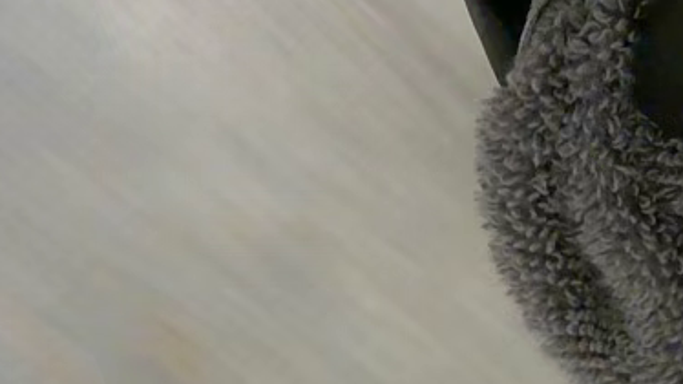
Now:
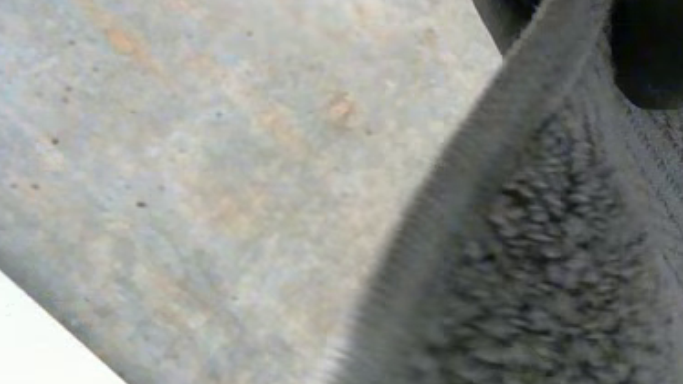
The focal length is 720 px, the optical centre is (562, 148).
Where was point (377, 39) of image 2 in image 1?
[259, 261]
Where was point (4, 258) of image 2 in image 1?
out of view
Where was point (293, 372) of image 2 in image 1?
out of view
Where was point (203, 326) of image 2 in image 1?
out of view
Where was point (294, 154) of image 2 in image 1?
out of view
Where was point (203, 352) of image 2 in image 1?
out of view
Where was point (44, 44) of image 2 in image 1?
out of view
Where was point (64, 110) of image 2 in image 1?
out of view
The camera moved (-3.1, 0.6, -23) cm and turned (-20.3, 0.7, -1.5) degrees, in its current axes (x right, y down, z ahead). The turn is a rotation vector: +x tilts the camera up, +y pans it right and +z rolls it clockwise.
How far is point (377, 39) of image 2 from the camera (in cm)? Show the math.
Match in image 1: (259, 261)
Lens distortion: small
With the camera's turn undone = (259, 261) rotated by (20.3, -0.7, 1.5) degrees = (246, -5)
Disparity in x = 246 - 377 = -131 px
Pixels from centre = 246 - 562 = -316 px
Depth = (focal length * move right - pixels from centre * move ahead) / disparity = (720 * (-3.1) - (-316) * (-23)) / (-131) = (-2232 - 7268) / (-131) = -9500 / (-131) = 72.5 cm
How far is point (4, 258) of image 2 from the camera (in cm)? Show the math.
Match in image 1: out of view, so can't triangulate
Depth ≈ 65.1 cm
